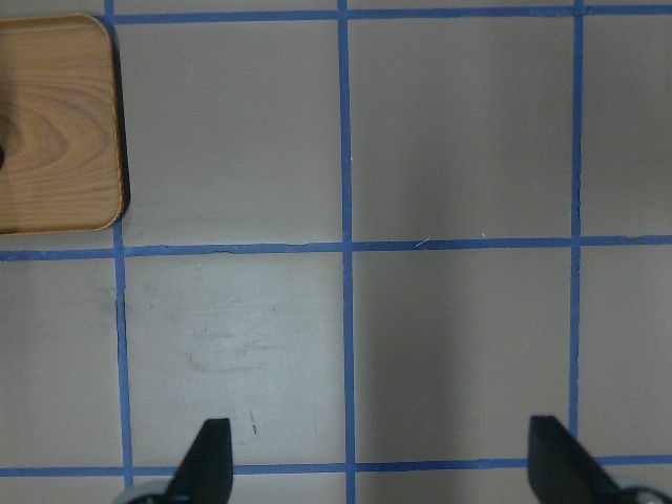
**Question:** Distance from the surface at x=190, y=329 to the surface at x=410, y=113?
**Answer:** 32.5 centimeters

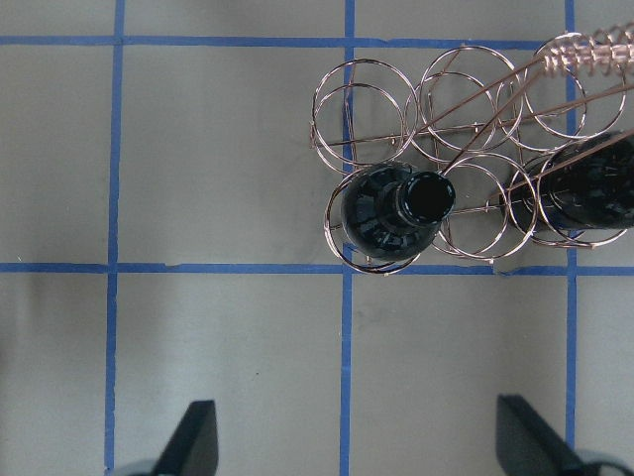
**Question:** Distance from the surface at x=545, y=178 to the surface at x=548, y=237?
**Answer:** 12.8 centimeters

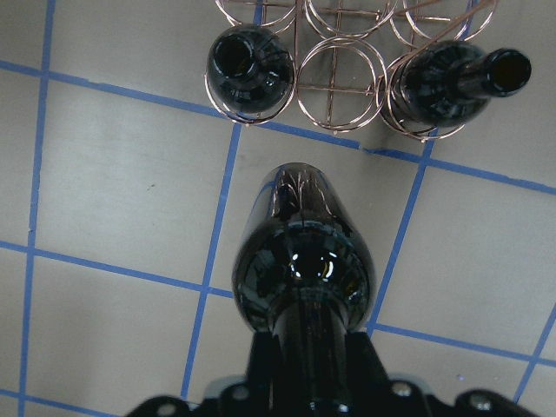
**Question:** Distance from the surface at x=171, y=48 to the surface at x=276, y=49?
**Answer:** 21.2 centimeters

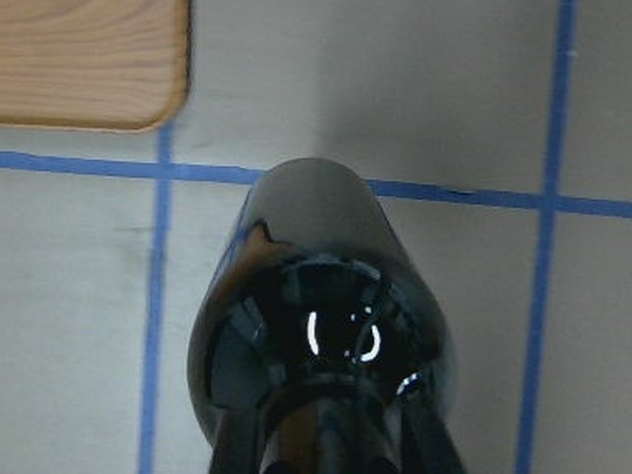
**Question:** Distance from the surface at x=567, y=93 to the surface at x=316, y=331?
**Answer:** 35.2 centimeters

